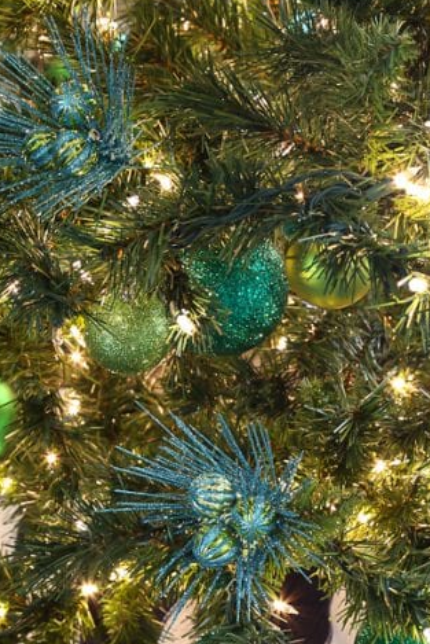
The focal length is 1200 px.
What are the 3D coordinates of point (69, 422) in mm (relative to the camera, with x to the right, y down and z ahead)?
(-102, 70, 839)

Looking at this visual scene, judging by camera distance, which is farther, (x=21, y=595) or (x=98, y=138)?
(x=21, y=595)

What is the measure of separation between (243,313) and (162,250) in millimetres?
100

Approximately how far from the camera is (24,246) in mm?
713

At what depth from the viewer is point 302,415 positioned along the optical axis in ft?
2.54

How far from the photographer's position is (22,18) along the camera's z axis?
0.78 meters

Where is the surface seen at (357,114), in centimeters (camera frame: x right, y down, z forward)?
(8, -11, 67)

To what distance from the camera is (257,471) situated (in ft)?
1.95

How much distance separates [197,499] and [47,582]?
0.63 ft

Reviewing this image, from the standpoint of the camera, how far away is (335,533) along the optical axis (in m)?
0.67

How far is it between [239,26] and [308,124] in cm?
16

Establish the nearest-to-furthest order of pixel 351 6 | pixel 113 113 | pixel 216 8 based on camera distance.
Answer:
1. pixel 113 113
2. pixel 351 6
3. pixel 216 8

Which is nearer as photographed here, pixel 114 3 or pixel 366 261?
pixel 366 261

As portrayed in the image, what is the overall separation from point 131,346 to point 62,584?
6.0 inches

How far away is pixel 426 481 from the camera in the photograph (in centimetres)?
76

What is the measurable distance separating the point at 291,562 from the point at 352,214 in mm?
181

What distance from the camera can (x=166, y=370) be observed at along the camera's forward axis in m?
0.89

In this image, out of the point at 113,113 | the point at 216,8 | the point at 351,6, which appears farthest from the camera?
the point at 216,8

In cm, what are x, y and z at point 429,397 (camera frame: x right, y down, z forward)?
(14, 5, 81)

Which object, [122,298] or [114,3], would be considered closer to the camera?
[122,298]

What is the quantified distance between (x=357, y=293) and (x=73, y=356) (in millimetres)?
205

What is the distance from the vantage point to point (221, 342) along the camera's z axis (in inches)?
28.5

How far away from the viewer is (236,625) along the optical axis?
63 centimetres
